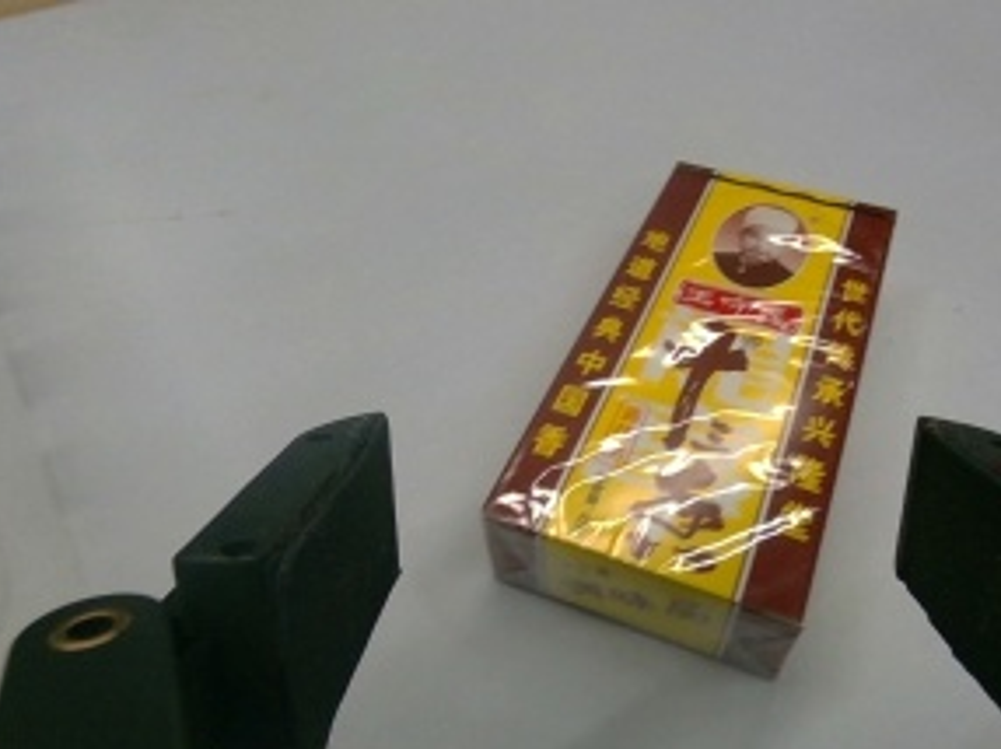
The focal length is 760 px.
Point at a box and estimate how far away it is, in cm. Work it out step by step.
Location: (652, 516)
Endpoints: (558, 377), (841, 445)
Size in the image = √((841 − 558)² + (445 − 377)²) = 291 px
Physical size ≈ 5.7 cm
Depth = focal length × physical size / size in the image = 760 × 5.7 / 291 = 14.9 cm
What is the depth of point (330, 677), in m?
0.077
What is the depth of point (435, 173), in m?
0.242
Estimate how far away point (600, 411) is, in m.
0.151
